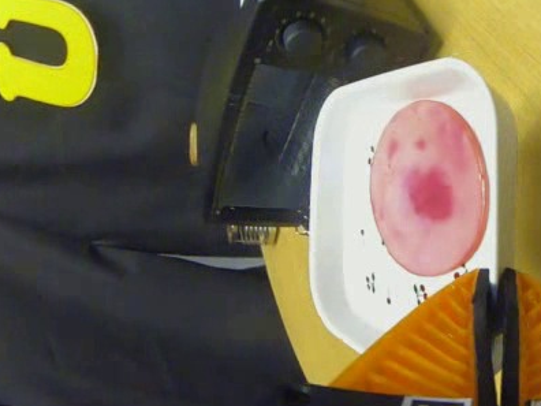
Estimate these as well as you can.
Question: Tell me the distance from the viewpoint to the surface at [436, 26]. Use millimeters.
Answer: 393 mm

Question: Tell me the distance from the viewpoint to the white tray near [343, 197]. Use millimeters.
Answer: 252 mm

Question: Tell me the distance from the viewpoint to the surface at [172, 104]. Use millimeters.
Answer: 921 mm

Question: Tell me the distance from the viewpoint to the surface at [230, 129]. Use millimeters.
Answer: 449 mm

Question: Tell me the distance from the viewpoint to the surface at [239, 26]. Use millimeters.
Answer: 387 mm

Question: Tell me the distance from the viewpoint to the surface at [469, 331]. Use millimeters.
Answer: 108 mm

